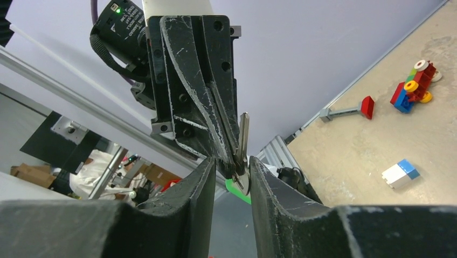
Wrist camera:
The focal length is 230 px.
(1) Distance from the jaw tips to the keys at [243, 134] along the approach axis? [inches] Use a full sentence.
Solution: The keys at [243, 134] lies ahead of the gripper tips, along the gripper axis, by 0.7 in.
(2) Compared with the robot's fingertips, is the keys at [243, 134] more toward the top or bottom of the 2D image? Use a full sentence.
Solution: The keys at [243, 134] is nearer the top of the 2D image than the robot's fingertips.
